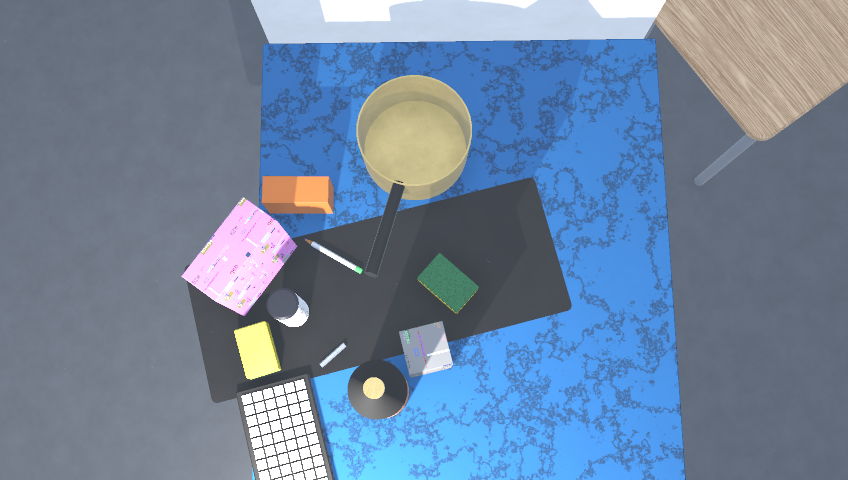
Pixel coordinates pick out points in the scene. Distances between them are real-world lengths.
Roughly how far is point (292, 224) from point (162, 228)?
39.70 inches

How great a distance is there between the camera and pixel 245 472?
2.317m

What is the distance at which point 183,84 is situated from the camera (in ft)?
8.303

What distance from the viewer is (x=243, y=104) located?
2.518 meters

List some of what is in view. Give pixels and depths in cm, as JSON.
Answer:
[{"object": "can", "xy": [287, 307], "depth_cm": 140.9}, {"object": "box", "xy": [241, 258], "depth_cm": 134.1}]

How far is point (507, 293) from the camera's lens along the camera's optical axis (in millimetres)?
1547

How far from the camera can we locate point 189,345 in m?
2.384

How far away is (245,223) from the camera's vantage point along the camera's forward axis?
1.352 meters

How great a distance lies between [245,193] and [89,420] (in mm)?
750

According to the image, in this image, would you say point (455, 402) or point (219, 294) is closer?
point (219, 294)

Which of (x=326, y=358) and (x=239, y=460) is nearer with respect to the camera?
(x=326, y=358)

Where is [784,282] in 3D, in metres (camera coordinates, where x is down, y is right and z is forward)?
(0.119, 1.007, 2.411)

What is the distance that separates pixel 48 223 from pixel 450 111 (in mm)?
1420

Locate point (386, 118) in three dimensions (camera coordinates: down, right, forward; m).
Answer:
(-0.226, -0.070, 1.607)

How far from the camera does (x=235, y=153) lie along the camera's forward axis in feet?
8.168

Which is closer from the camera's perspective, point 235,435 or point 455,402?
point 455,402

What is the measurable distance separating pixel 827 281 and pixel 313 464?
1636 mm

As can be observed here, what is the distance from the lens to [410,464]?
149.1cm
